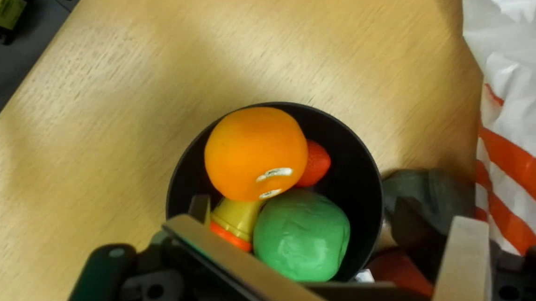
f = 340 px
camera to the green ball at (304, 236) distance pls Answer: Approximately 26 centimeters.
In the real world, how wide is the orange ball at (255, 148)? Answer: I'd estimate 7 centimeters.
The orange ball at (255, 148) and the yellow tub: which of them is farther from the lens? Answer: The yellow tub sits farther back.
